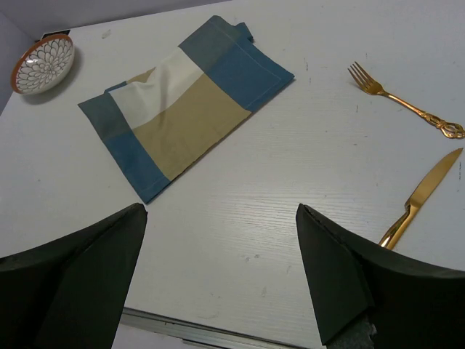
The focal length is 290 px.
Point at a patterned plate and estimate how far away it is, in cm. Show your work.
Pixel: (42, 67)
Edge pixels: (17, 92), (70, 39)
Size in pixels = sqrt((70 - 17)^2 + (92 - 39)^2) = 75 px
Physical size: about 20.0 cm
Distance from the camera = focal length * physical size / size in pixels = 290 * 20.0 / 75 = 77.3 cm
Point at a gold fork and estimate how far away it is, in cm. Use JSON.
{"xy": [453, 130], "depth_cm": 41.5}
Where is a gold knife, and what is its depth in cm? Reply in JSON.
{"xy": [434, 176], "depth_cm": 39.8}
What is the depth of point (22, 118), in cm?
74.3
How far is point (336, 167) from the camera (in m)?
0.445
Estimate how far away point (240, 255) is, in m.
0.437
